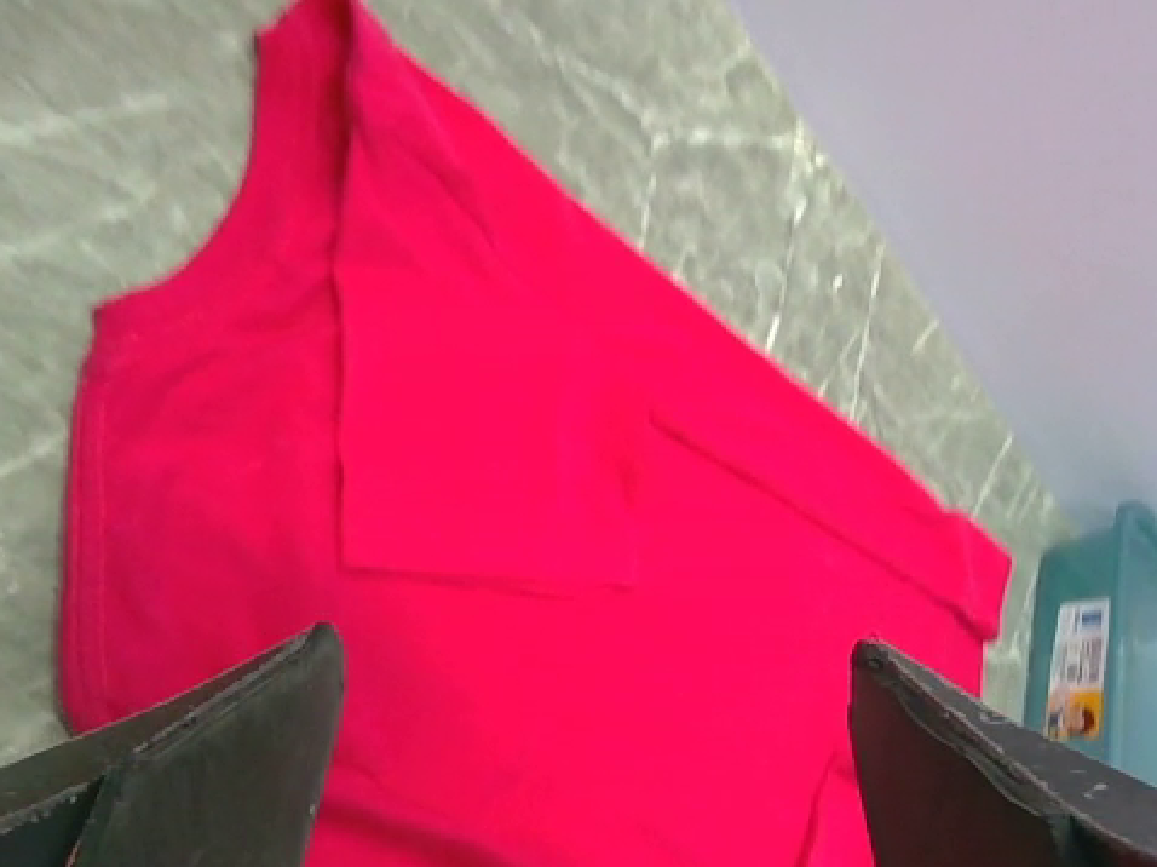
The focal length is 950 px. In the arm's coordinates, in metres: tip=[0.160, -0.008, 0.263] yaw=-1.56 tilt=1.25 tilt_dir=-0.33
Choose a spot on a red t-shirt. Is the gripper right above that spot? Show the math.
Red t-shirt: pixel (422, 417)
Going straight down, the gripper lands at: (96, 705)
Offset right in the picture ~ 0.117 m
Offset up in the picture ~ 0.135 m
Picture right, in the arm's axes = (cos(yaw), sin(yaw)) = (cos(-1.56), sin(-1.56)) = (0.011, -1.000)
Picture up, in the arm's axes = (-sin(yaw), cos(yaw)) = (1.000, 0.011)
Move = offset right * picture right + offset up * picture up = 0.117 * (0.011, -1.000) + 0.135 * (1.000, 0.011) = (0.136, -0.116) m
Goal = tip + move = (0.160, -0.008) + (0.136, -0.116) = (0.296, -0.124) m
Distance to move = sqrt(0.136**2 + (-0.116)**2) = 0.179 m
Lined up (within 0.02 m)? 0.179 >= 0.02, so no
